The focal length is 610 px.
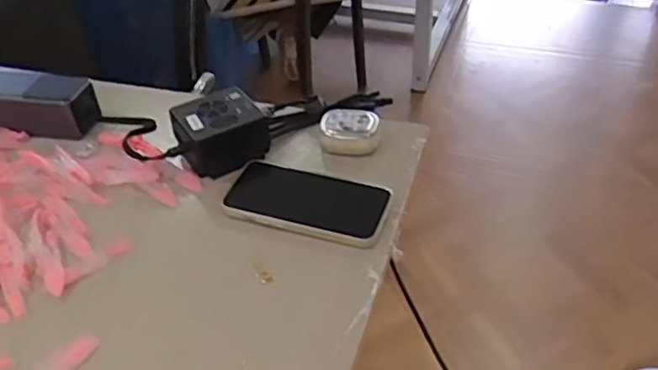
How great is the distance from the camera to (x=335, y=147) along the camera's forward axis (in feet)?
2.00

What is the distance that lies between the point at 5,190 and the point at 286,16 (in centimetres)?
121.4

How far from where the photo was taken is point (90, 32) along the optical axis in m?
2.14

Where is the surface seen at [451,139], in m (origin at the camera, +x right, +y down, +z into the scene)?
(0.395, -0.148, 1.981)

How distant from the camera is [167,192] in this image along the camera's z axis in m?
0.57

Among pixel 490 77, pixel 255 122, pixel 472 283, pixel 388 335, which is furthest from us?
pixel 490 77

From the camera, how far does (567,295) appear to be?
145.6cm

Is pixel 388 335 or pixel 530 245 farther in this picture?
pixel 530 245

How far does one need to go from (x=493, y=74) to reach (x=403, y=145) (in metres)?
1.88

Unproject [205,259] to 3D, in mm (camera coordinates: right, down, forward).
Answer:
(-101, 61, 506)

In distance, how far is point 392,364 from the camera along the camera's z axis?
49.20 inches

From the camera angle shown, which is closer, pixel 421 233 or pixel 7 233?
pixel 7 233

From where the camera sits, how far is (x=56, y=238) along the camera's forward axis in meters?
0.53

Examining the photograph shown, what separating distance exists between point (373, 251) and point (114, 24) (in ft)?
5.71

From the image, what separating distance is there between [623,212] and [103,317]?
1.59 metres

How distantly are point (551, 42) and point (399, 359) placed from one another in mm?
1952

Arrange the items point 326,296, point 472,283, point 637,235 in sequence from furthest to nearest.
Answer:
point 637,235 > point 472,283 > point 326,296

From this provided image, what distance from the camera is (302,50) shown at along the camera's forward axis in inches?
67.85

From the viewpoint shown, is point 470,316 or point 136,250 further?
point 470,316

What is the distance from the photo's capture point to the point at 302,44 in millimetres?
1687

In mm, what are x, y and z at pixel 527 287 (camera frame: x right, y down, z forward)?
(469, 242, 1455)

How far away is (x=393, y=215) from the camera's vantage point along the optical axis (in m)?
0.55

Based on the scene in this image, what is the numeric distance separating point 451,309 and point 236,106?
931 millimetres
